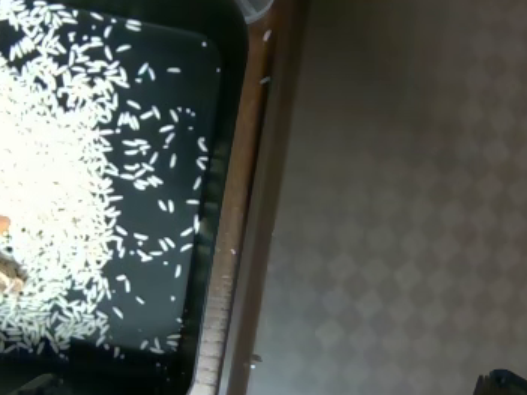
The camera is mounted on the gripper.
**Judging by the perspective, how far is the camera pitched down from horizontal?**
about 85 deg

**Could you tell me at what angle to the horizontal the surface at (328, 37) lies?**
about 0 deg

